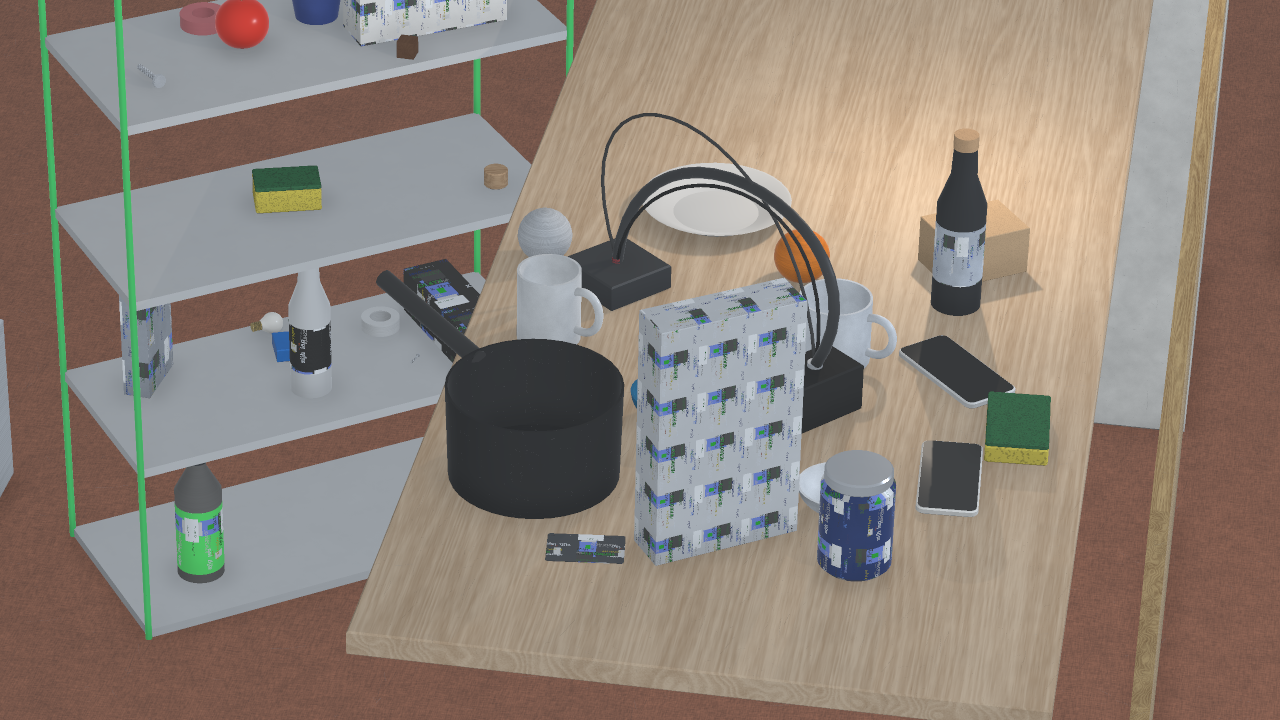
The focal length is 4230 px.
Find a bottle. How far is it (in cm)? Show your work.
Location: (960, 232)
Edges: (936, 220), (985, 223)
Apparent span = √((985 − 936)² + (223 − 220)²) = 49 px
Actual span ≈ 5.8 cm
Depth = focal length × actual span / apparent span = 4230 × 5.8 / 49 = 500.7 cm
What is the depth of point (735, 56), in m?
5.658
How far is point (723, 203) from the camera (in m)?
5.304
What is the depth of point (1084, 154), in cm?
544.2
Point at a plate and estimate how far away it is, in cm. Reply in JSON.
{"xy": [715, 204], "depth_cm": 530.1}
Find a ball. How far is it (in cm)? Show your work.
Location: (544, 232)
Edges: (518, 233), (571, 230)
Apparent span = √((571 − 518)² + (233 − 230)²) = 53 px
Actual span ≈ 6.6 cm
Depth = focal length × actual span / apparent span = 4230 × 6.6 / 53 = 526.8 cm
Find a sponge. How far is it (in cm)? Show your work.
Location: (1017, 428)
Edges: (986, 426), (1049, 430)
Apparent span = √((1049 − 986)² + (430 − 426)²) = 63 px
Actual span ≈ 7.3 cm
Depth = focal length × actual span / apparent span = 4230 × 7.3 / 63 = 490.1 cm
